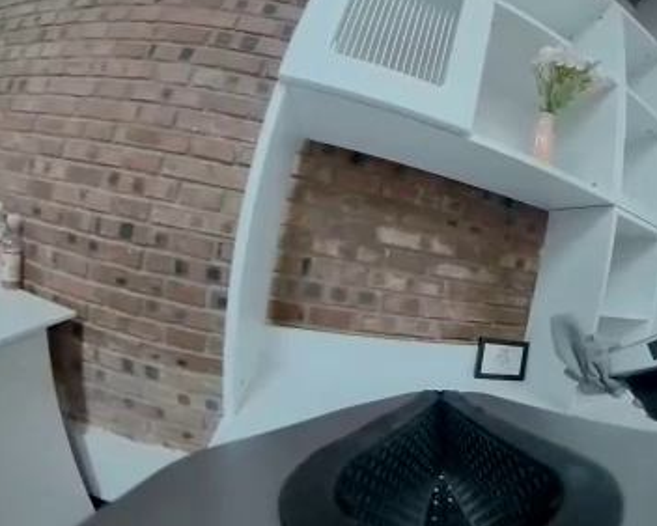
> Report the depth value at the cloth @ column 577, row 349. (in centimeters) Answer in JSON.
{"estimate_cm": 20.8}
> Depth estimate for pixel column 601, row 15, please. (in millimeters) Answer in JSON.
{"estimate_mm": 385}
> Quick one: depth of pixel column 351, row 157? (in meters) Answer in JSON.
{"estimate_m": 0.700}
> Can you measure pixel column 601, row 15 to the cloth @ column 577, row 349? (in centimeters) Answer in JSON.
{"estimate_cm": 98.7}
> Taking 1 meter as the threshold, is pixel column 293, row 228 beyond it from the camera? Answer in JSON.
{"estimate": false}
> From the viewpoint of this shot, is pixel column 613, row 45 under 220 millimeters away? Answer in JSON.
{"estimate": false}
